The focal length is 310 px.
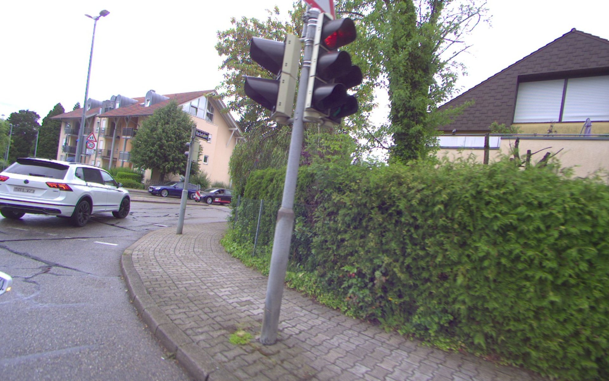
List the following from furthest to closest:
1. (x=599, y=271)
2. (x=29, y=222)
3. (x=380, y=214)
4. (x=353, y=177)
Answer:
(x=29, y=222)
(x=353, y=177)
(x=380, y=214)
(x=599, y=271)

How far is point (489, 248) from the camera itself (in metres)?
3.17

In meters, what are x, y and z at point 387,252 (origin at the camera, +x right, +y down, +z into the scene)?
(0.99, 0.63, 3.80)

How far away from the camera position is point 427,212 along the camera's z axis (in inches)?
142

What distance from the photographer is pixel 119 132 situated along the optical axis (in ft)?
142

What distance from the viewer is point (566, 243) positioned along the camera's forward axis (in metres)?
2.89

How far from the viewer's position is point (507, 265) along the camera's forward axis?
10.3 feet

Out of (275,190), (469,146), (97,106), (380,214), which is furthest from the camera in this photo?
(97,106)

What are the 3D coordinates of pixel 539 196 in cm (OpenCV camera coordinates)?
(225, -3, 301)

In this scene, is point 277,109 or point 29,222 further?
point 29,222

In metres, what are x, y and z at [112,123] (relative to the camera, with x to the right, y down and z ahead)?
(-26.66, -10.04, 43.04)

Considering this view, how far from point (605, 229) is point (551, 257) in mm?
471

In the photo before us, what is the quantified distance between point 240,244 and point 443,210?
211 inches

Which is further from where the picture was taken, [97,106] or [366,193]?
[97,106]

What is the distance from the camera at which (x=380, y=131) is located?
6.07m

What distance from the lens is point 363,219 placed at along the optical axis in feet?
13.6

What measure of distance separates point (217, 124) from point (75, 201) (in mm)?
35407

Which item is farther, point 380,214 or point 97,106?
point 97,106

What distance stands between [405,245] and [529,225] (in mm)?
1245

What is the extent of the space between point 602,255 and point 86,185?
10618 millimetres

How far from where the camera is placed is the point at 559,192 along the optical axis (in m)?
2.98

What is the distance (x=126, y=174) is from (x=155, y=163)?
9.21ft

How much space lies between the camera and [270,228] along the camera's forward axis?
22.8ft
